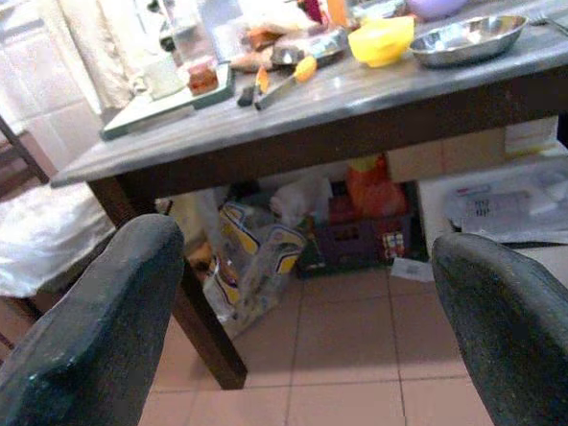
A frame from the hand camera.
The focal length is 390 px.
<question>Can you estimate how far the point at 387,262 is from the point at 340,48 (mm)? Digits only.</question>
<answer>721</answer>
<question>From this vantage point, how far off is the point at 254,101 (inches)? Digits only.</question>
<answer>24.9</answer>
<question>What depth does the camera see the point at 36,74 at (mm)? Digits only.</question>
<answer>1313</answer>
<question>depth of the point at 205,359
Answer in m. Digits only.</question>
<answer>0.958</answer>
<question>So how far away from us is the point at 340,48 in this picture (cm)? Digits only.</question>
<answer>75.6</answer>
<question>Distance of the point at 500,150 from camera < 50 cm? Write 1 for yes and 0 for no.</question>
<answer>0</answer>
